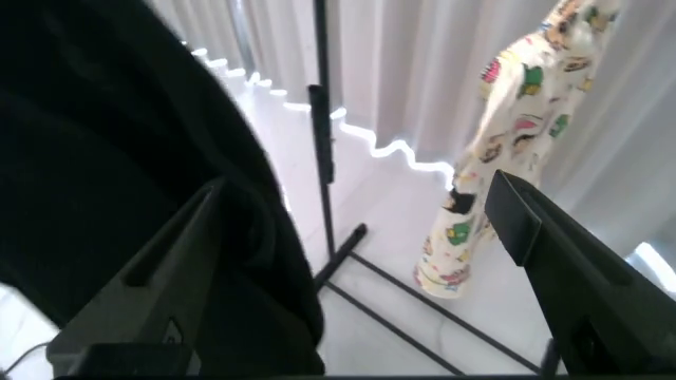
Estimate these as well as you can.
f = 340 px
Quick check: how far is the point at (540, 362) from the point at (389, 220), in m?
0.63
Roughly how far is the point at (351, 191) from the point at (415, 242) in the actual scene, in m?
0.32
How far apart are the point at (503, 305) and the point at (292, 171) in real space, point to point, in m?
0.91
